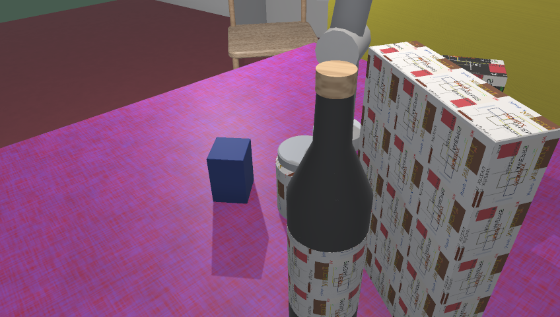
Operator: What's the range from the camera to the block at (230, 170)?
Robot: 59.4 centimetres
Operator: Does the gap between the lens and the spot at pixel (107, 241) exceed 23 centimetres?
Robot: yes
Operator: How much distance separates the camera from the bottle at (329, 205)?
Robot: 32.7 centimetres
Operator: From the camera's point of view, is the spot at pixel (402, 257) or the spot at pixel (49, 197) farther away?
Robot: the spot at pixel (49, 197)
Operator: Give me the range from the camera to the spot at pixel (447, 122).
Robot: 30.4 centimetres
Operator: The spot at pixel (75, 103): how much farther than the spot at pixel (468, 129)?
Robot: 222.0 centimetres
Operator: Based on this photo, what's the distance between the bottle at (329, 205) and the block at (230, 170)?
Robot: 29.0 centimetres
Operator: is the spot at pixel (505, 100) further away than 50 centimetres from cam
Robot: no
